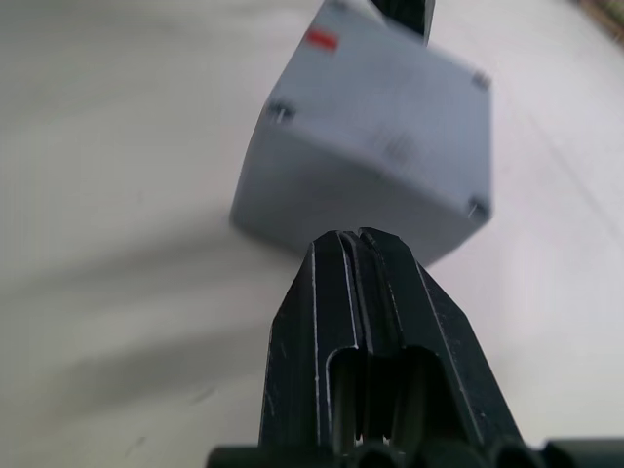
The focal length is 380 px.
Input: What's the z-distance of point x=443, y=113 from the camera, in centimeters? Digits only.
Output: 12.5
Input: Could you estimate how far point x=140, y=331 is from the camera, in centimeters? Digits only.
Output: 9.9
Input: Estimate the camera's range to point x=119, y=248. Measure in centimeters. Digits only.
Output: 10.9
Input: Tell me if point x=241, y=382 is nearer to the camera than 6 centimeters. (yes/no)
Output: no
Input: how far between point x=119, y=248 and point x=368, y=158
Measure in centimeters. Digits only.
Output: 7.4
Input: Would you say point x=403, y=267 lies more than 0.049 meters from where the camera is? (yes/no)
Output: yes
